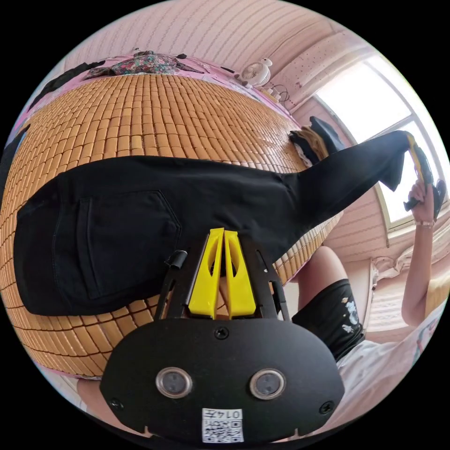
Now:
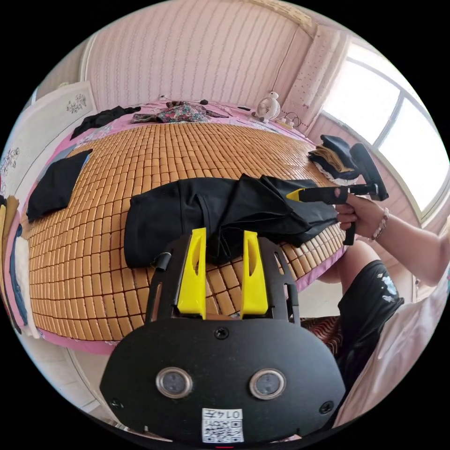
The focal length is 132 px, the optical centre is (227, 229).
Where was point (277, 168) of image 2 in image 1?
[247, 142]
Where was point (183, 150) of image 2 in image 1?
[118, 108]
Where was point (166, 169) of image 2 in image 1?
[82, 140]
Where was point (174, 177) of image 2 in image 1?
[87, 153]
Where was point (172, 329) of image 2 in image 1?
on the gripper
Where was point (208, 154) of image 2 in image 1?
[151, 111]
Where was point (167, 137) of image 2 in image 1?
[108, 91]
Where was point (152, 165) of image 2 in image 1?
[70, 135]
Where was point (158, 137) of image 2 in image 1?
[98, 93]
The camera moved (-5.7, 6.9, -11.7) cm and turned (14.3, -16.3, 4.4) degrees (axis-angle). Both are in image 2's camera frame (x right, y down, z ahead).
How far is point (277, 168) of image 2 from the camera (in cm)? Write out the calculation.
Same point in image 1: (247, 142)
Lens distortion: too large to triangulate
Depth by eye ≈ 48.2 cm
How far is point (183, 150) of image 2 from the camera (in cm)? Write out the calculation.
Same point in image 1: (118, 108)
Lens distortion: too large to triangulate
Depth by eye ≈ 40.7 cm
